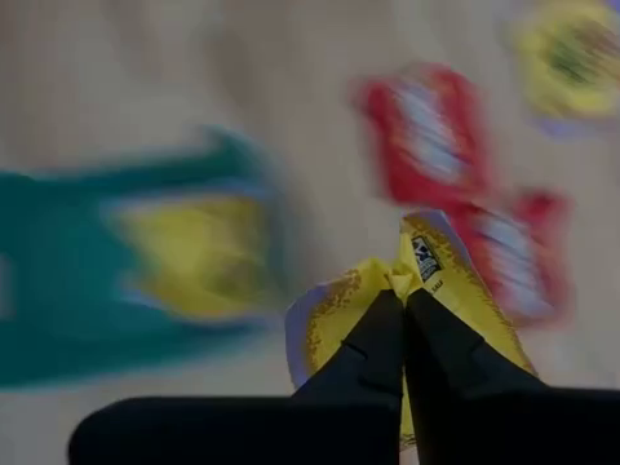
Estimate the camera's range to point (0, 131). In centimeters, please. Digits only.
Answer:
27.6
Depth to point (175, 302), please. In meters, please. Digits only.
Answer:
0.249
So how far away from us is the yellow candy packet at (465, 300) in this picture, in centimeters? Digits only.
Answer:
10.5
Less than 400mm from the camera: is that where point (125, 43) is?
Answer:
yes
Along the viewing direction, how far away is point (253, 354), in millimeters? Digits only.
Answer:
245
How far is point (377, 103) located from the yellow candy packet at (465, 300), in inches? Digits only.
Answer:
6.5
